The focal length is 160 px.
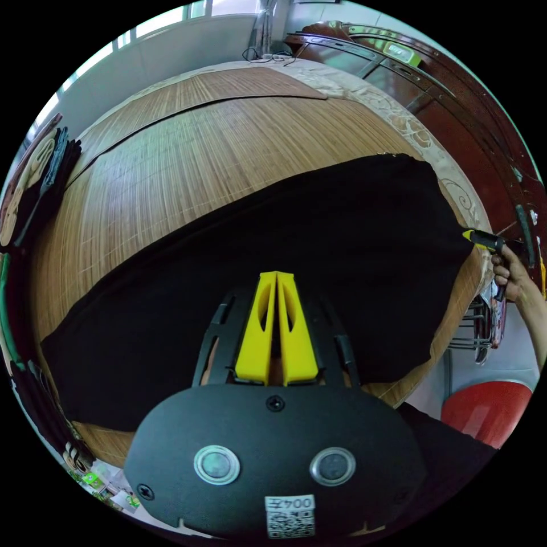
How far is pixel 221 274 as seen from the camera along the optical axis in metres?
0.165

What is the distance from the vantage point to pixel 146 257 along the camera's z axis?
158 mm

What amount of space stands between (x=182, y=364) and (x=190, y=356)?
0.015 meters

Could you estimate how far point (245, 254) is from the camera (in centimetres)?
17.1

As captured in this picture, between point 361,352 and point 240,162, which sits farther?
point 240,162

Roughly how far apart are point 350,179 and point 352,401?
26.5 cm

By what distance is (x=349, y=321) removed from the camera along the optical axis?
0.531ft

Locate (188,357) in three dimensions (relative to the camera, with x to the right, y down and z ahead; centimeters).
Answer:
(-9.2, 8.3, 14.4)

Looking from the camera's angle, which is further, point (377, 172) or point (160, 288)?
point (377, 172)

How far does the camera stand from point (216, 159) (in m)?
0.214

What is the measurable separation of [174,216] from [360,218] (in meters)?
0.258

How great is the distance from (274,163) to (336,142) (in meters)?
0.170

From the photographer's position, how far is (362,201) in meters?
0.199

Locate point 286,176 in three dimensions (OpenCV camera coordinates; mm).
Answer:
(17, -157, 217)

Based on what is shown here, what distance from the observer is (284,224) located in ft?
0.590

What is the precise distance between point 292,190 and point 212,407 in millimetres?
219

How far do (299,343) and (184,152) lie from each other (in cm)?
34.9

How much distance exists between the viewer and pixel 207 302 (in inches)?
6.24

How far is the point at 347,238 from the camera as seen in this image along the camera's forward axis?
0.183m

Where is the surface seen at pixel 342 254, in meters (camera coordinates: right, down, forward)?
(0.080, -0.029, 0.179)

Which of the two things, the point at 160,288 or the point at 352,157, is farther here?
the point at 352,157
